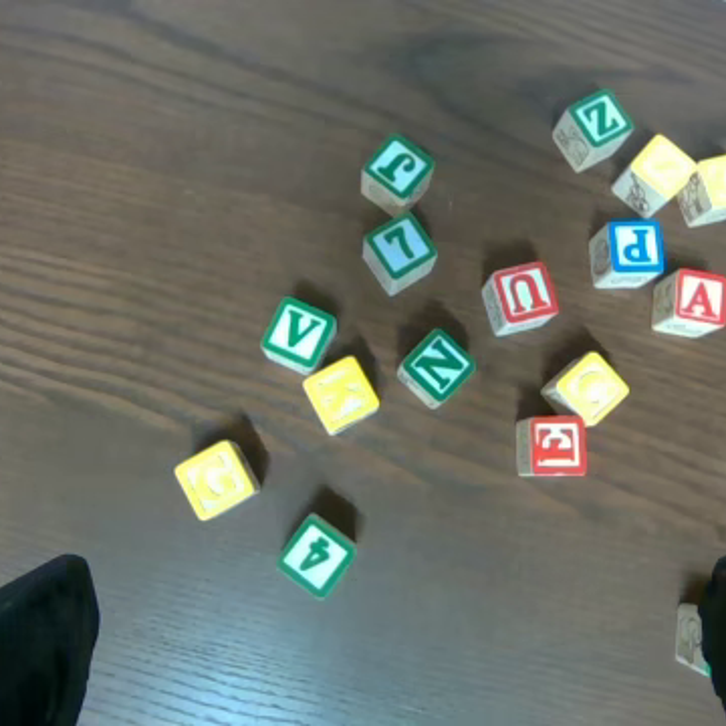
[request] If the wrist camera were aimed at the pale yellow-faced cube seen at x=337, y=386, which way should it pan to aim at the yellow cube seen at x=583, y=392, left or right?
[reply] Right.
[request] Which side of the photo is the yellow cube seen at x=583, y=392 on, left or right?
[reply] Right.
